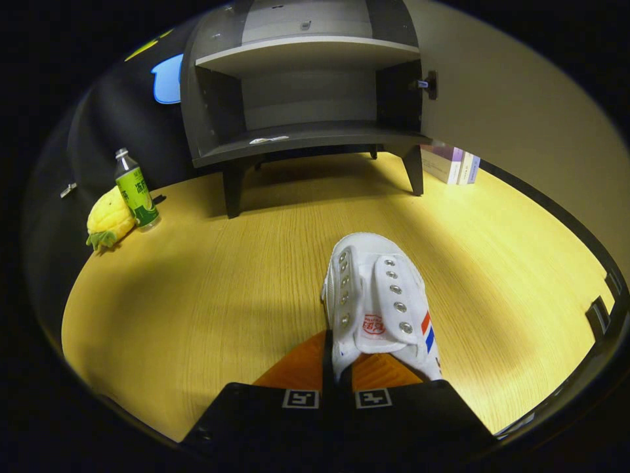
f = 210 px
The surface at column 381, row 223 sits 285 mm from the camera.
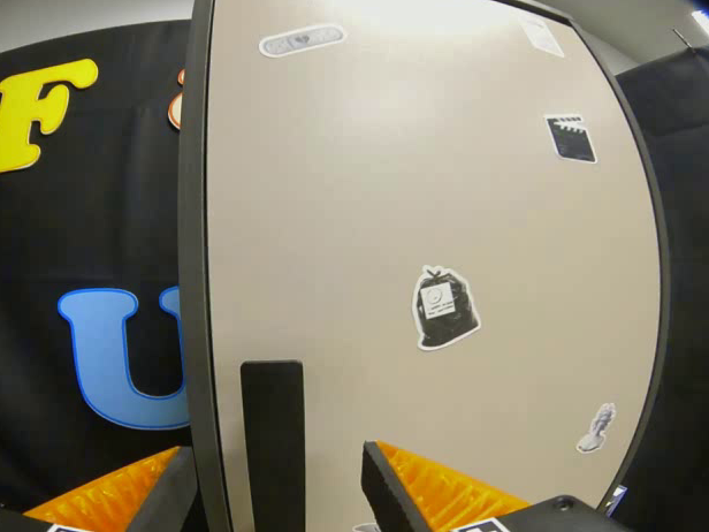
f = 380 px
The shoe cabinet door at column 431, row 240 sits 211 mm from the camera.
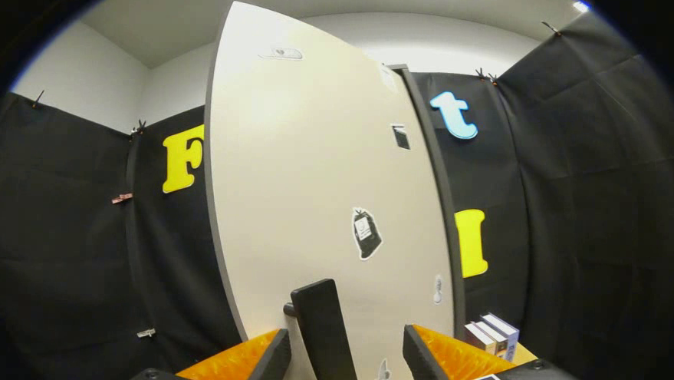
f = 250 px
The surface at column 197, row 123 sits 920 mm from the camera.
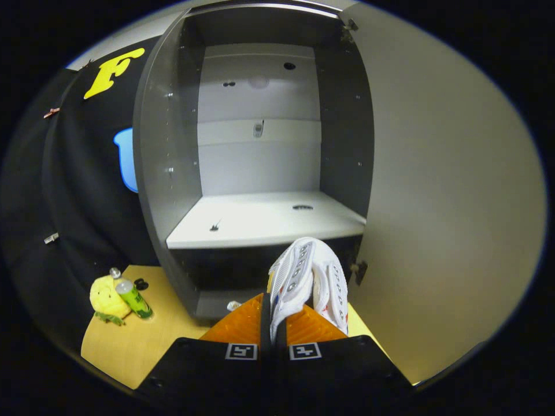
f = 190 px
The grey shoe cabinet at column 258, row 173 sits 515 mm from the camera.
